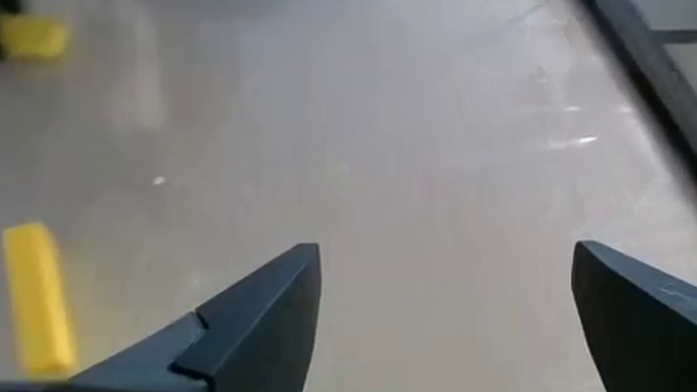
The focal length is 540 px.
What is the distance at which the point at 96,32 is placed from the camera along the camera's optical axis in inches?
15.08

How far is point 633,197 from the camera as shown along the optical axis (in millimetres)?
351

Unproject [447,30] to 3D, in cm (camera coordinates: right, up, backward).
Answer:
(8.1, 13.4, -42.5)

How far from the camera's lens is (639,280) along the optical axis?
0.082m

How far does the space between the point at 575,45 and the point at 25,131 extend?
402mm

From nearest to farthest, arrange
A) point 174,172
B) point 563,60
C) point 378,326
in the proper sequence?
point 378,326 < point 174,172 < point 563,60

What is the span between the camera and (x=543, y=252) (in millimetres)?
323

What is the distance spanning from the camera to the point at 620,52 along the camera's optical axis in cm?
42.7

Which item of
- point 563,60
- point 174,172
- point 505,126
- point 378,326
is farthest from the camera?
point 563,60

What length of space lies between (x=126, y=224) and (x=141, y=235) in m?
0.011

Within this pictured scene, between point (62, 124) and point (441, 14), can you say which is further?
point (441, 14)

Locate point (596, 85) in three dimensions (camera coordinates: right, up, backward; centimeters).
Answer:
(19.9, 8.9, -40.9)

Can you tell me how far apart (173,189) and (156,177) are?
1.3 cm

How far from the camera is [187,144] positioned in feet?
1.117

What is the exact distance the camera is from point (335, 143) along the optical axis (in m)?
0.352

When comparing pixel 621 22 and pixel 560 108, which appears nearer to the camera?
pixel 560 108

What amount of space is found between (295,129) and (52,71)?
159mm

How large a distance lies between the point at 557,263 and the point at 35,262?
0.912ft

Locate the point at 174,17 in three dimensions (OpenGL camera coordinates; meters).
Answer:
(-0.124, 0.129, -0.399)

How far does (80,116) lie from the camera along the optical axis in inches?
13.56

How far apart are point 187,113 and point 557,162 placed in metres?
0.249

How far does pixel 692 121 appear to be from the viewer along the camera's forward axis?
379 mm

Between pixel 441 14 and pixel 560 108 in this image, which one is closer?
pixel 560 108
